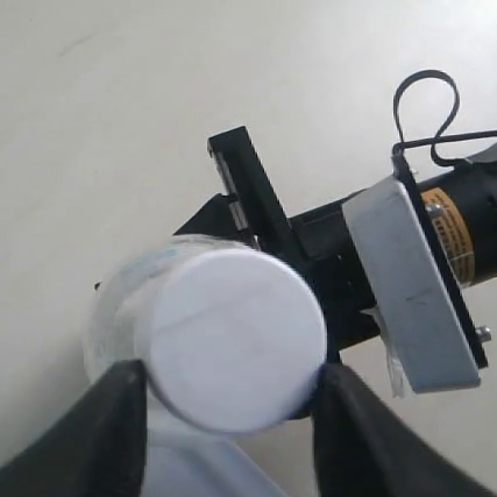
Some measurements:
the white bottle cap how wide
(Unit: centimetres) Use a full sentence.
The white bottle cap is approximately 3.6 cm in width.
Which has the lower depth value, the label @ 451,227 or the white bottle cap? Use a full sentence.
Between the white bottle cap and the label @ 451,227, the nearer to the camera turns out to be the white bottle cap.
